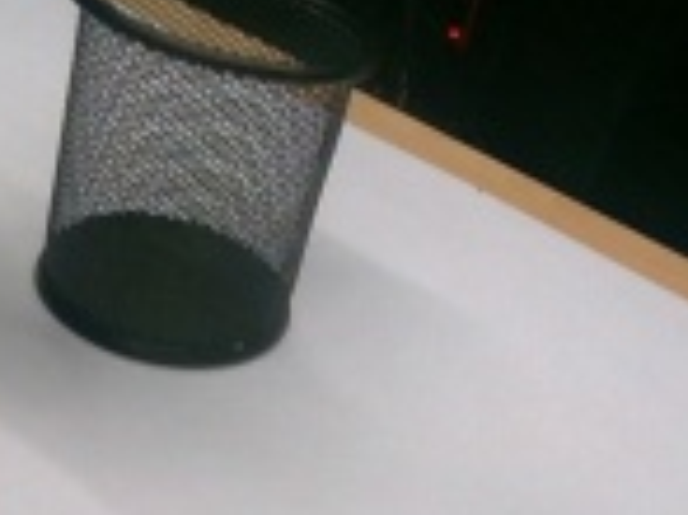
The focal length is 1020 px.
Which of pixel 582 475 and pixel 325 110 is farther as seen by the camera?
pixel 582 475

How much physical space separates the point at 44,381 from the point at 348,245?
15.3 centimetres

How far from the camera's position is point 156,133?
10.51 inches

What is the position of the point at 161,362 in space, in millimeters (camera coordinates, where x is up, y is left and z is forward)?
(-31, 54, 301)

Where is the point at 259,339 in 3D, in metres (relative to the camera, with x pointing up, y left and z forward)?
(-0.026, 0.026, 0.316)

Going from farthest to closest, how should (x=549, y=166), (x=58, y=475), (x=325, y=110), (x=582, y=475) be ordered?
1. (x=549, y=166)
2. (x=582, y=475)
3. (x=325, y=110)
4. (x=58, y=475)

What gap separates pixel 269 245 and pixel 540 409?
11.0 centimetres

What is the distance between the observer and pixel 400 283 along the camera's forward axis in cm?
38.7

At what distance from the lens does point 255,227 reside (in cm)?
28.7

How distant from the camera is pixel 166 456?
0.267m

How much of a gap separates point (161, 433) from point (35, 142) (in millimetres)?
172

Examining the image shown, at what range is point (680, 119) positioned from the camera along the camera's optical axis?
1732 mm

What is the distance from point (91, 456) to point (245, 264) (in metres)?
0.070

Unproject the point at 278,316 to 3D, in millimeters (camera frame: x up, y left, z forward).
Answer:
(-19, 21, 319)

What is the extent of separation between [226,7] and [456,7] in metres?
1.731

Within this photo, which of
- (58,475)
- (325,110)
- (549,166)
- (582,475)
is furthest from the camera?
(549,166)

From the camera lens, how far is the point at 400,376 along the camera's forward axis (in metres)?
0.332

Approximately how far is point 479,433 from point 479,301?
8.5 centimetres

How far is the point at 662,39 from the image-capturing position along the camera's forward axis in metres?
1.662

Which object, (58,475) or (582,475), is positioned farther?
(582,475)

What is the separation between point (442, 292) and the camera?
38.9 cm

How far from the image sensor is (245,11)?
0.320 metres
